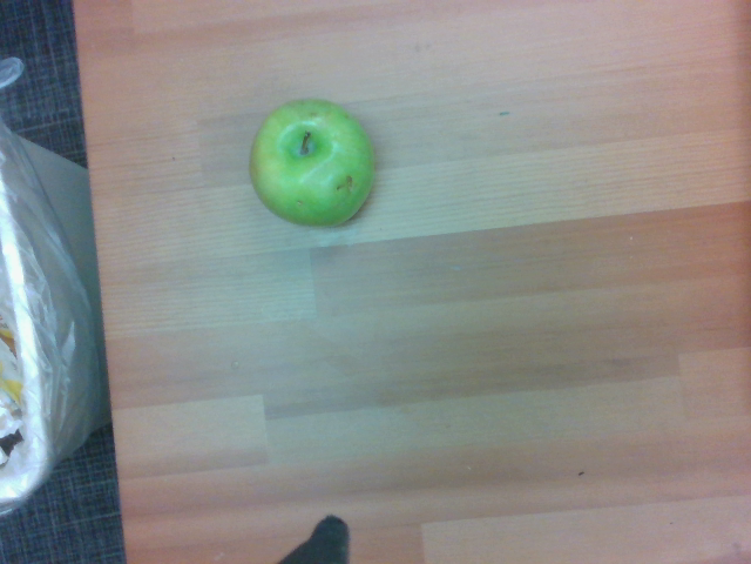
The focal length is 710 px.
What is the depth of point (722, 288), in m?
0.424
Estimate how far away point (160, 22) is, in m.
0.439
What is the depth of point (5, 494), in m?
0.493
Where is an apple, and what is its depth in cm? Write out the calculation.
Location: (311, 153)
Edge pixels: (312, 99), (312, 225)
Size in pixels = 225 - 99 = 126 px
Physical size: about 6.9 cm
Distance from the camera = focal length * physical size / size in pixels = 710 * 6.9 / 126 = 38.9 cm
